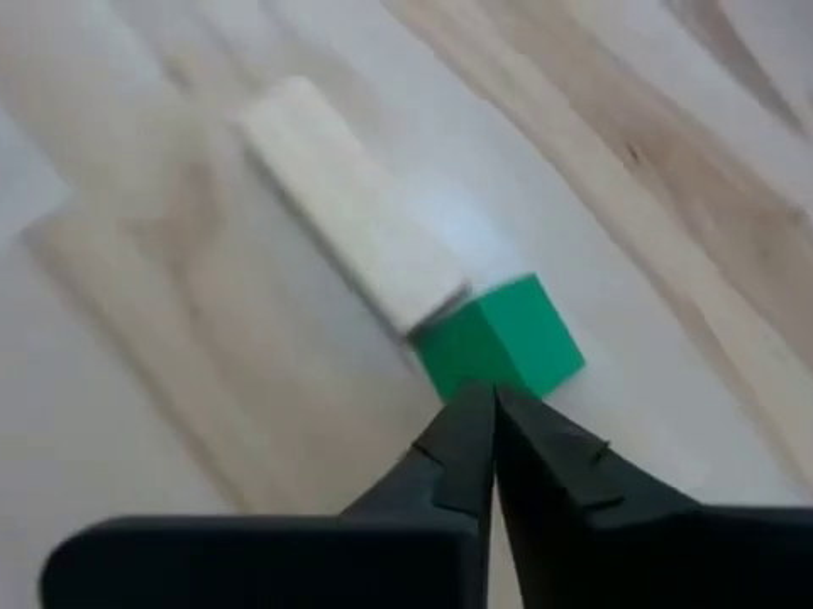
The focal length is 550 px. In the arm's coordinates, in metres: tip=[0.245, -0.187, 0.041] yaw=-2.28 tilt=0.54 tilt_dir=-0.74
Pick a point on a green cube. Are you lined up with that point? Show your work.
Green cube: pixel (500, 344)
Where the gripper would land: (476, 403)
Offset right in the image ≈ 0.005 m
Offset up in the image ≈ 0.015 m
Image right, in the arm's axes = (cos(yaw), sin(yaw)) = (cos(-2.28), sin(-2.28)) = (-0.651, -0.759)
Image up, in the arm's axes = (-sin(yaw), cos(yaw)) = (0.759, -0.651)
Move = offset right * image right + offset up * image up = 0.005 * (-0.651, -0.759) + 0.015 * (0.759, -0.651) = (0.008, -0.014) m
Target = tip + move = (0.245, -0.187) + (0.008, -0.014) = (0.253, -0.201) m
Length of the move = sqrt(0.008^2 + (-0.014)^2) = 0.016 m
Lined up (within 0.02 m)? 0.016 < 0.02, so yes
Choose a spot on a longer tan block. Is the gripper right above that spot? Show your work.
Longer tan block: pixel (351, 203)
Where the gripper would land: (476, 403)
Offset right in the image ≈ -0.036 m
Offset up in the image ≈ 0.057 m
Image right, in the arm's axes = (cos(yaw), sin(yaw)) = (cos(-2.28), sin(-2.28)) = (-0.651, -0.759)
Image up, in the arm's axes = (-sin(yaw), cos(yaw)) = (0.759, -0.651)
Move = offset right * image right + offset up * image up = -0.036 * (-0.651, -0.759) + 0.057 * (0.759, -0.651) = (0.067, -0.010) m
Target = tip + move = (0.245, -0.187) + (0.067, -0.010) = (0.312, -0.197) m
Length of the move = sqrt(0.067^2 + (-0.010)^2) = 0.068 m
Lined up (within 0.02 m)? 0.068 >= 0.02, so no
